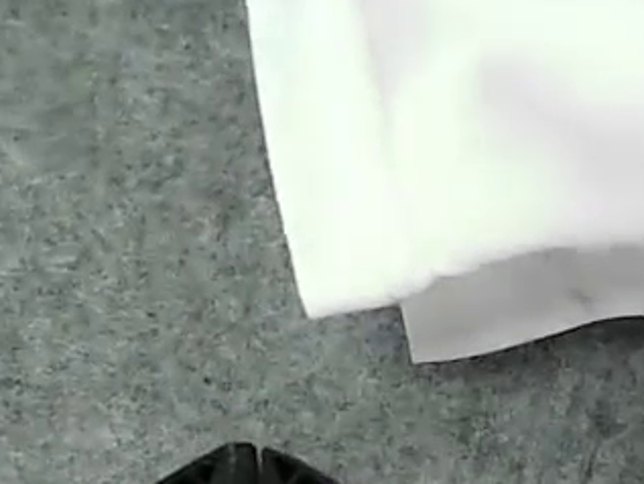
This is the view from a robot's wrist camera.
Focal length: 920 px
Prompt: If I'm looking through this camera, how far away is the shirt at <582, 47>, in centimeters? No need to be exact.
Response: The depth is 15 centimeters.

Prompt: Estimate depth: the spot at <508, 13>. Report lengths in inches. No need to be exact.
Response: 6 inches, roughly.

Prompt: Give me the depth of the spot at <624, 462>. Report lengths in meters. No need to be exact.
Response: Looks like 0.17 meters.

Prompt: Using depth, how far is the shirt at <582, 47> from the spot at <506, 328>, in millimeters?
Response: My estimate is 48 millimeters.

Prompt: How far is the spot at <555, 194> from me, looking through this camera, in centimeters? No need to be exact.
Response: That's 15 centimeters.

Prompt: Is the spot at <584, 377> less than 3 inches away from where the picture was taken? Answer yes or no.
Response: no

